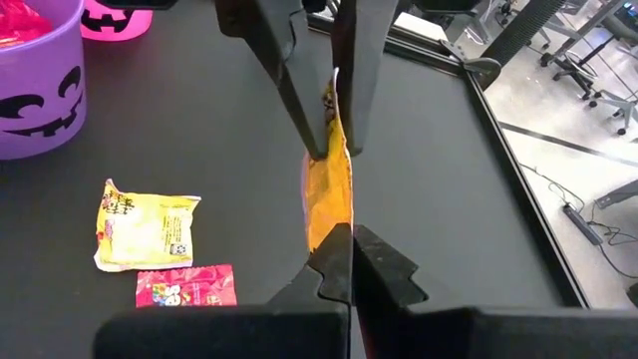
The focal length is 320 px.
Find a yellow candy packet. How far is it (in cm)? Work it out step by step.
Location: (145, 242)
Edge pixels: (141, 269), (150, 194)
Span in the image = √((150 - 141)² + (269 - 194)²) = 76 px
Real span ≈ 6.2 cm
Distance = focal length × real span / span in the image = 320 × 6.2 / 76 = 26.1 cm
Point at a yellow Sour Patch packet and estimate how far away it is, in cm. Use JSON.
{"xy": [326, 179], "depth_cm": 12.5}
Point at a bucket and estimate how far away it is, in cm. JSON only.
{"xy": [43, 94], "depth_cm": 23.0}
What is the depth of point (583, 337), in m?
0.04
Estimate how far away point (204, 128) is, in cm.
35.1
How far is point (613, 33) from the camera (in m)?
3.41
